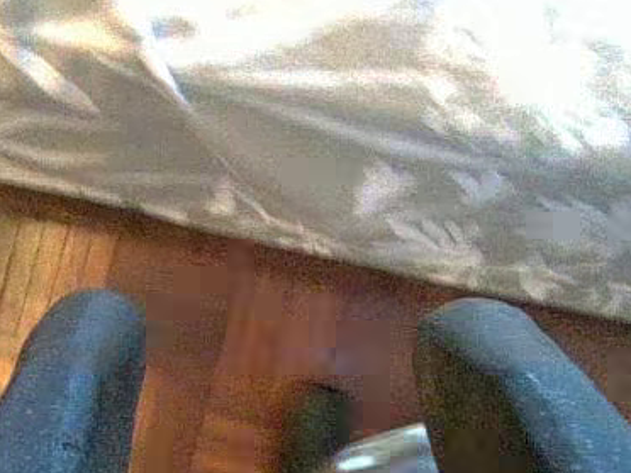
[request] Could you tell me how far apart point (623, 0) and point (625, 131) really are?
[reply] 4.8 centimetres
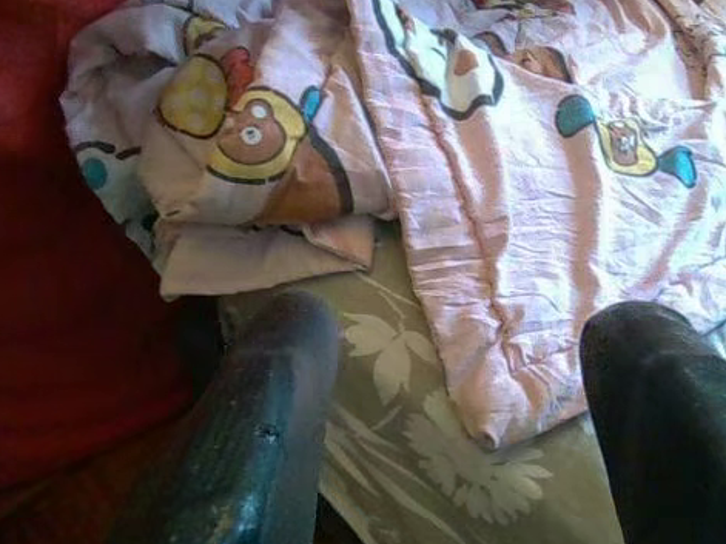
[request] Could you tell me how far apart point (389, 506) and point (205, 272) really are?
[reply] 24.7 centimetres
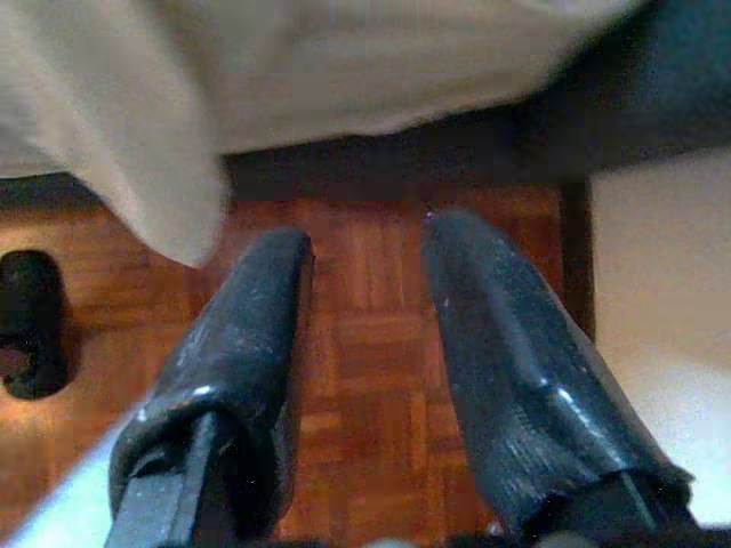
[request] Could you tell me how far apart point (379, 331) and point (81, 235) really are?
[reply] 44.2 centimetres
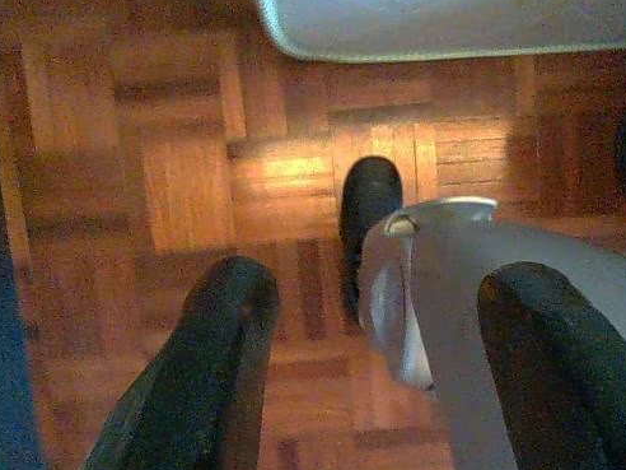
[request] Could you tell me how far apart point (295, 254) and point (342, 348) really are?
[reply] 13.1 centimetres
